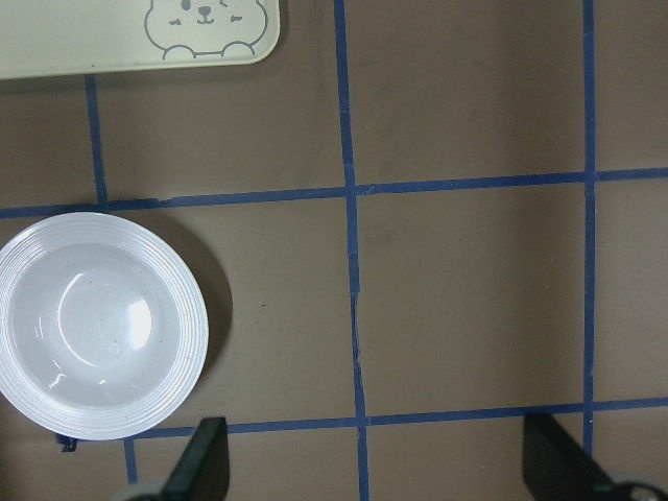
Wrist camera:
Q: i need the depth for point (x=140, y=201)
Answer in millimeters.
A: 484 mm.
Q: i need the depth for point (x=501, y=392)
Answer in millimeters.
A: 512 mm.
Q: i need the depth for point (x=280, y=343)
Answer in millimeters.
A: 503 mm.
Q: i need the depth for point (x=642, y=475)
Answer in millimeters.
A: 525 mm.
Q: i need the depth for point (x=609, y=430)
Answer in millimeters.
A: 519 mm.
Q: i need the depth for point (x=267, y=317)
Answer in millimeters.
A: 499 mm.
